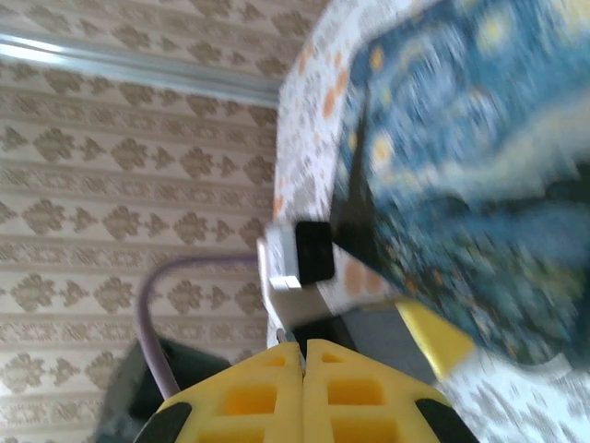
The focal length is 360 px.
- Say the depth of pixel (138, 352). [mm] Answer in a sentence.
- From where the picture was taken, pixel (138, 352) is about 217 mm away.
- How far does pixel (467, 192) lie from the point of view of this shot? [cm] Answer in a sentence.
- The depth of pixel (467, 192) is 12.7 cm.
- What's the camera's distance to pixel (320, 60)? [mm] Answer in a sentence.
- Looking through the camera, pixel (320, 60) is about 522 mm away.
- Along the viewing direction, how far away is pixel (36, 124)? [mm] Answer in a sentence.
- The camera sees pixel (36, 124) at a depth of 691 mm.
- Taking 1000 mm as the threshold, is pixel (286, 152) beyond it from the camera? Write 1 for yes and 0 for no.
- 0
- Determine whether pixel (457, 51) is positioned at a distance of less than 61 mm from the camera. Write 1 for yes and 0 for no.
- 0
